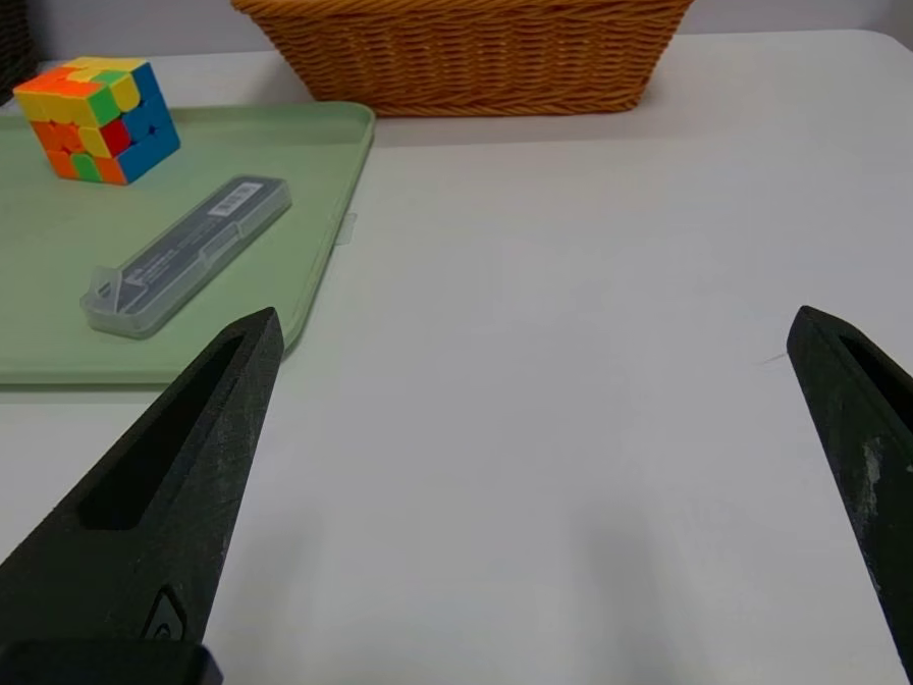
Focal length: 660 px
(1) 40 millimetres: is the puzzle cube wider than that? Write 1 for yes and 0 for no.
Solution: 1
(2) What's the distance to the puzzle cube from the camera position in mm?
Solution: about 366 millimetres
